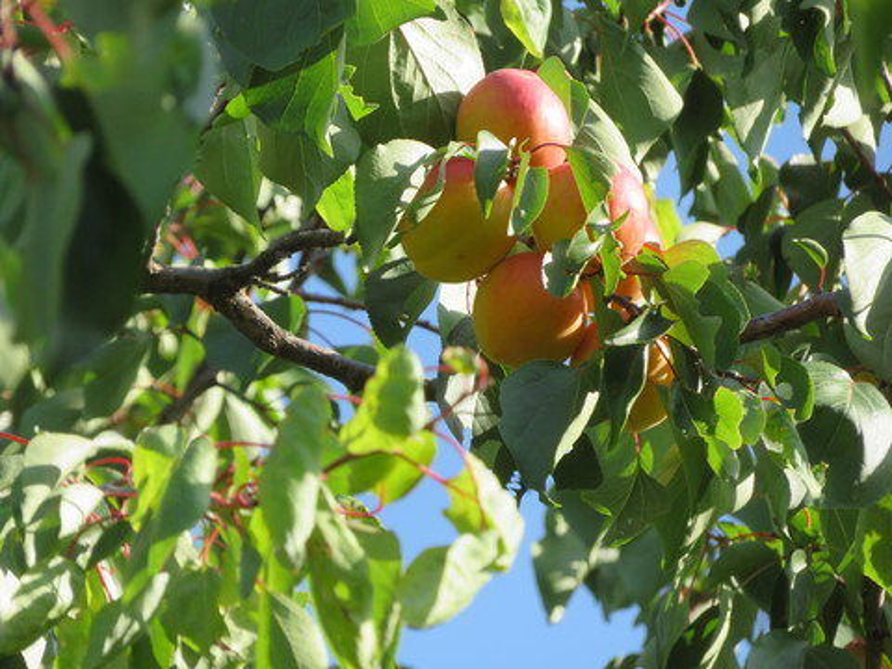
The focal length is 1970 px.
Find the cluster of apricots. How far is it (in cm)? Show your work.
Position in the image: (493, 240)
Edge pixels: (474, 88), (634, 430)
Span in pixels = sqrt((634 - 474)^2 + (430 - 88)^2) = 378 px
Actual span ≈ 12.7 cm
Distance = focal length * actual span / span in pixels = 1970 * 12.7 / 378 = 66.2 cm
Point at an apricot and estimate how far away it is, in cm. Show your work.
Position in the image: (459, 227)
Edge pixels: (439, 281), (472, 160)
Span in pixels = sqrt((472 - 439)^2 + (281 - 160)^2) = 125 px
Actual span ≈ 4.2 cm
Distance = focal length * actual span / span in pixels = 1970 * 4.2 / 125 = 66.2 cm
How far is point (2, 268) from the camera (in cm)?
39.3
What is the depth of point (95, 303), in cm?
40.0
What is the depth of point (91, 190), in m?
0.403
